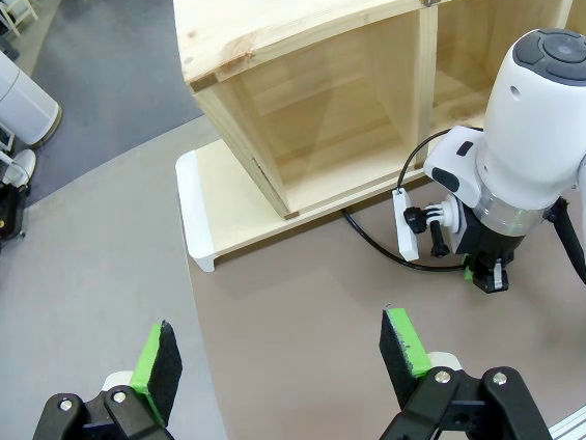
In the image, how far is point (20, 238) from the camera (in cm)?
200.2

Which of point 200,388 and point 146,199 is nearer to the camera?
point 200,388

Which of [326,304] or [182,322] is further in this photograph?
[182,322]

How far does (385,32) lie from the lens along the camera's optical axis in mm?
396

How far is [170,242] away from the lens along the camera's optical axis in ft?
5.473

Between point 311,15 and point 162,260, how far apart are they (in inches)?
61.01

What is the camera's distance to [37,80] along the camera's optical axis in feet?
8.887

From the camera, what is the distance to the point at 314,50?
19.37 inches

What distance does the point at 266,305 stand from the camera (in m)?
0.531

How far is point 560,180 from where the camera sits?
0.219 meters

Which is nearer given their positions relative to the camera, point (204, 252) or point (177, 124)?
point (204, 252)

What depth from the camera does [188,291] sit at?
1546 mm

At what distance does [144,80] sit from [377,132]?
2143 mm

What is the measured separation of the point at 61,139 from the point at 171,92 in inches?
36.23

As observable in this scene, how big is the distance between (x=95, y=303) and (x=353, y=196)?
5.307 feet

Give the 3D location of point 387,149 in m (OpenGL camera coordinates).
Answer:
(0.131, 0.097, -0.507)

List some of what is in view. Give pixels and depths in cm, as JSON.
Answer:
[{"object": "power strip", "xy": [407, 224], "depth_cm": 35.8}]

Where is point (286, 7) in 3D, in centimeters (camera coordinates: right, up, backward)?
(-0.5, 17.0, -26.9)
